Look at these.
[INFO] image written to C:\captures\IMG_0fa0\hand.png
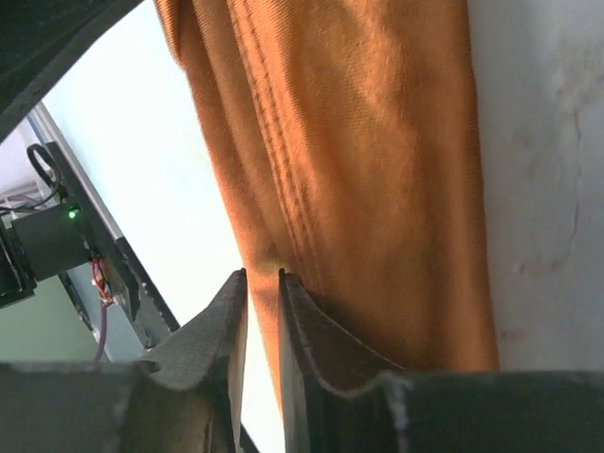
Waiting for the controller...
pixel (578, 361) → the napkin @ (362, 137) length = 6.1 cm.
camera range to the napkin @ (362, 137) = 9.9 cm.
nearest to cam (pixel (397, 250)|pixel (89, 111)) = Pixel (397, 250).
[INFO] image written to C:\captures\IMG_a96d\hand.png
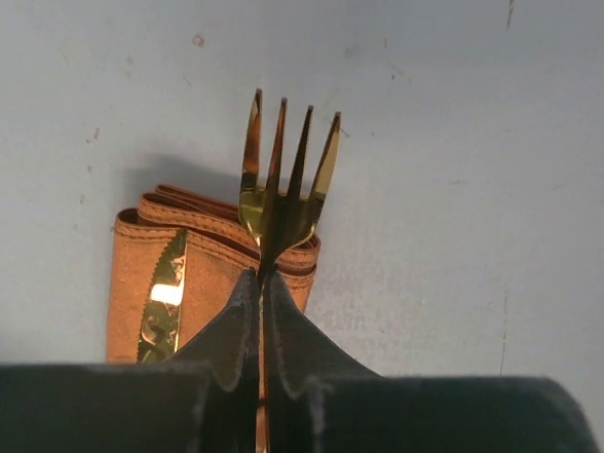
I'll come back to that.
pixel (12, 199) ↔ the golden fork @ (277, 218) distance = 13.0 cm.
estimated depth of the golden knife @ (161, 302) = 18.5 cm.
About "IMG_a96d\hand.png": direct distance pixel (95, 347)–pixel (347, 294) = 13.4 cm.
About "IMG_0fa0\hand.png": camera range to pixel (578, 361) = 8.7 cm.
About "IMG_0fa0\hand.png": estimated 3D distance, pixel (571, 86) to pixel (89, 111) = 29.9 cm.
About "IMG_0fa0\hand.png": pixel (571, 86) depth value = 7.1 cm.
